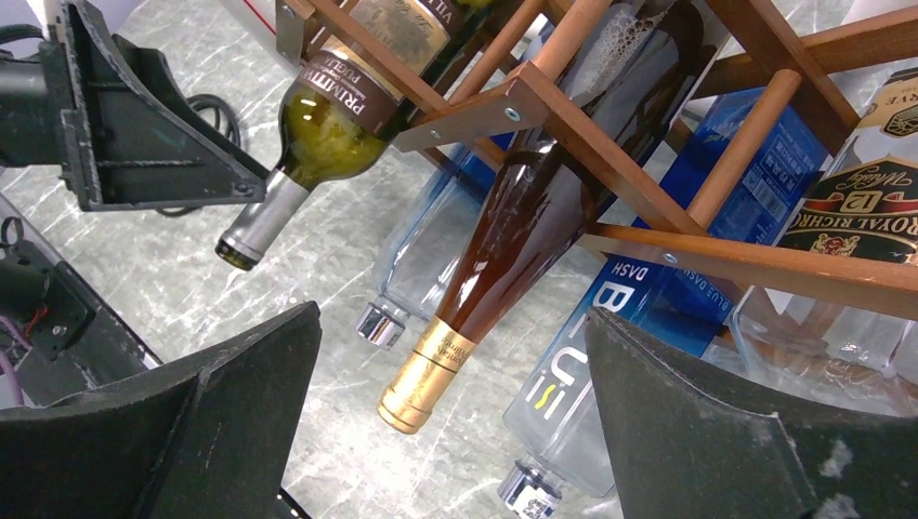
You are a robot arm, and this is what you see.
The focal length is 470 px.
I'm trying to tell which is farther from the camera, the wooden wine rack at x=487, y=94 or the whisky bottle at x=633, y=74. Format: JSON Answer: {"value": "whisky bottle"}
